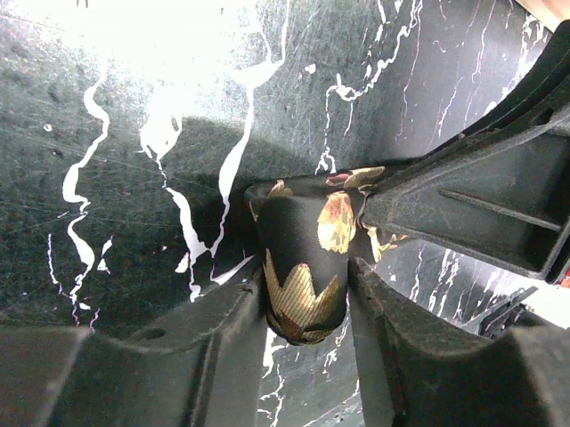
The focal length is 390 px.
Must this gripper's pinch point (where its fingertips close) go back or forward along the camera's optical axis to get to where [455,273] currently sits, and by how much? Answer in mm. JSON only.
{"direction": "forward", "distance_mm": 163}

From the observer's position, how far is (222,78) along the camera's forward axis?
4.71 inches

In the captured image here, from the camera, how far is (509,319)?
1.578 feet

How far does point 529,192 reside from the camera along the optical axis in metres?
0.149

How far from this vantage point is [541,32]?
0.814 feet

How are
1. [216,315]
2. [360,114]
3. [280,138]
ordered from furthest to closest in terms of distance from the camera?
[360,114] > [280,138] > [216,315]

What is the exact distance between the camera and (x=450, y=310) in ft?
1.111

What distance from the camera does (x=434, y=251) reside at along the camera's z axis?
0.268 m

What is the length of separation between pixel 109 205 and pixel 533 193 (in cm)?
15.5

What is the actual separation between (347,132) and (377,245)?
2.04 inches

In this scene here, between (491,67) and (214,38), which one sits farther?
(491,67)

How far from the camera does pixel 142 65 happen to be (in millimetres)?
105

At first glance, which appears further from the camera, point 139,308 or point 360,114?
point 360,114

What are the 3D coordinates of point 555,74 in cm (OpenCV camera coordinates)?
(10.8, -5.6, 14.5)

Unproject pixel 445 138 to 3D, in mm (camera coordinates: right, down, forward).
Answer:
(94, -44, 219)

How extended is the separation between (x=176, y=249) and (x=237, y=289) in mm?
37

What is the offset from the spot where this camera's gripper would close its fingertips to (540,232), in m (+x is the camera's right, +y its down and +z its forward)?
(0.098, -0.011, 0.003)

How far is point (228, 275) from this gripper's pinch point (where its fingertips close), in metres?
0.032

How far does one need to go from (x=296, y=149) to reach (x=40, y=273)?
91 millimetres

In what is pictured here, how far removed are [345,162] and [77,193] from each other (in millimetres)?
106

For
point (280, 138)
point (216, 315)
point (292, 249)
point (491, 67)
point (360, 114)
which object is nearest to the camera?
point (216, 315)

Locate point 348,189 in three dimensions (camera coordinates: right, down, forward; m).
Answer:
(0.025, -0.009, 0.147)

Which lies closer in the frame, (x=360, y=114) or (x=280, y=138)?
(x=280, y=138)

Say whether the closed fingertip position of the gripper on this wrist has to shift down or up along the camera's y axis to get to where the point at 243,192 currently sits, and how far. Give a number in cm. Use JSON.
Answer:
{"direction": "up", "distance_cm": 2.7}

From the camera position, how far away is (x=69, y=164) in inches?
4.05

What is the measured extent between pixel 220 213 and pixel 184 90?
0.144 ft

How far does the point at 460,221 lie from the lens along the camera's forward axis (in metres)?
0.158
